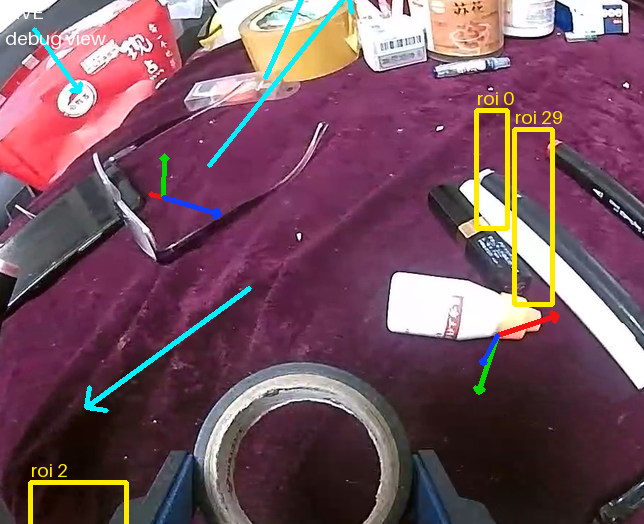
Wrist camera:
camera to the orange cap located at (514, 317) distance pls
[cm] around 18.0 cm
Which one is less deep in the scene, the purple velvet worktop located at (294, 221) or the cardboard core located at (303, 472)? the cardboard core
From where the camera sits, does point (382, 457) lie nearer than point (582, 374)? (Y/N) Y
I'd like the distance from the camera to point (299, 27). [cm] around 33.6 cm
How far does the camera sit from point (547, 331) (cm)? around 19.1 cm
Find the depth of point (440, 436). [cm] around 17.4 cm
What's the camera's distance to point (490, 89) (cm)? around 31.1 cm
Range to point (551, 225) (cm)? around 21.2 cm
